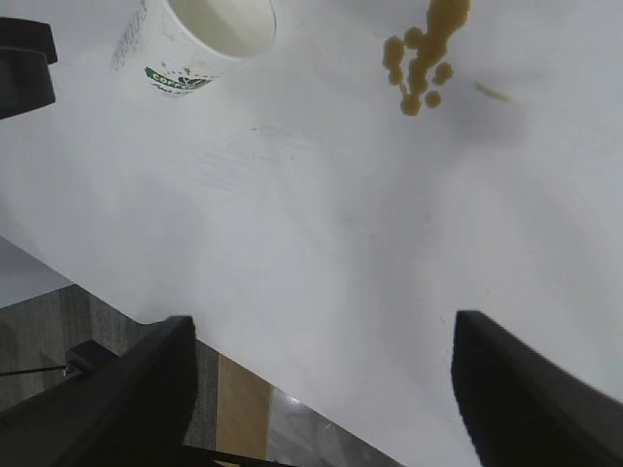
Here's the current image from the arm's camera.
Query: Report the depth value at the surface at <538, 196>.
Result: 27.1 centimeters
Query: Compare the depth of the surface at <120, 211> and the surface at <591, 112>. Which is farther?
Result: the surface at <120, 211>
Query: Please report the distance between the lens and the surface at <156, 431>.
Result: 9.6 centimeters
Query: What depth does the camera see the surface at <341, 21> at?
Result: 31.2 centimeters
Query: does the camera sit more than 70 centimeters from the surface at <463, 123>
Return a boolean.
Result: false
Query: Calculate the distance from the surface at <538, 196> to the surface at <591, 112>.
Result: 4.8 centimeters
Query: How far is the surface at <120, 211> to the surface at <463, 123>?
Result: 33.0 centimeters
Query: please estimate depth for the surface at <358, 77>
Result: 31.3 centimeters
